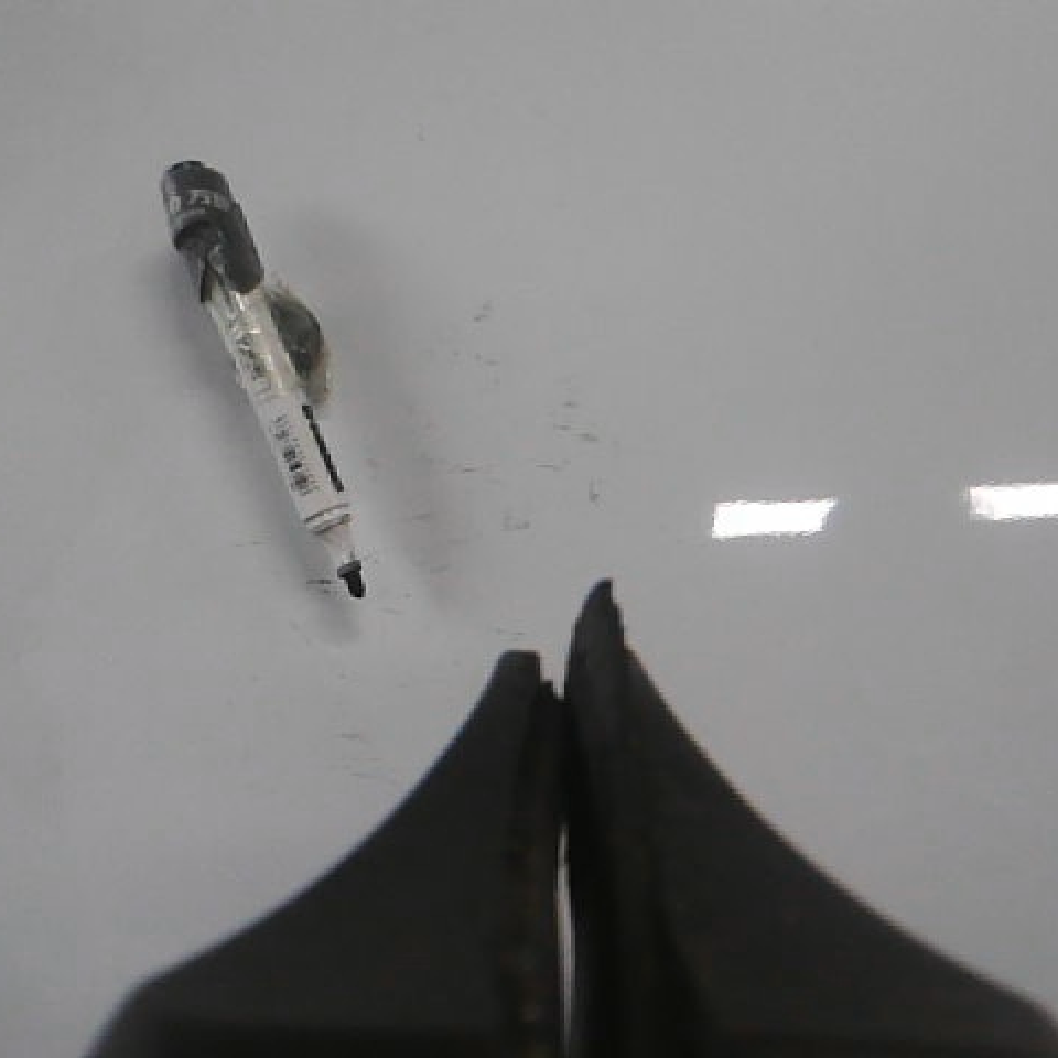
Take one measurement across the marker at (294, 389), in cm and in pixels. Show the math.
Actual size ≈ 11.4 cm
Edges: (189, 162), (352, 514)
Apparent size = √((352 − 189)² + (514 − 162)²) = 388 px
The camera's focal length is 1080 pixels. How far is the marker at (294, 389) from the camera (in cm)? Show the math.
Distance from the camera = focal length × actual size ÷ apparent size = 1080 × 11.4 ÷ 388 = 31.7 cm
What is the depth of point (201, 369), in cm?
34.5
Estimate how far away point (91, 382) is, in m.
0.35
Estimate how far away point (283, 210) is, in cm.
34.9
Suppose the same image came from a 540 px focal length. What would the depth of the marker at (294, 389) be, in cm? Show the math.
Distance from the camera = focal length × actual size ÷ apparent size = 540 × 11.4 ÷ 388 = 15.9 cm
